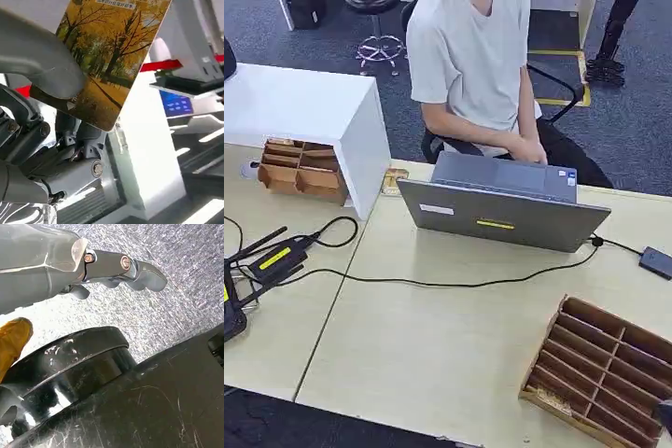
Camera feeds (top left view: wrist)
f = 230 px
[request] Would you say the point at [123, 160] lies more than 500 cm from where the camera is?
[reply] no
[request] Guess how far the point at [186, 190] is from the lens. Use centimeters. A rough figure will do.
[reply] 399 cm
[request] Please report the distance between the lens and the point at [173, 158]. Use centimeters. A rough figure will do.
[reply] 382 cm
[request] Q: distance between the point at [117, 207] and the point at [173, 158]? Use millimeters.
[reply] 1159 mm
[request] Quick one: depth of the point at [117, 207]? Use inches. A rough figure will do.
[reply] 140 in
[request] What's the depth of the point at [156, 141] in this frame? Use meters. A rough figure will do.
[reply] 3.65 m
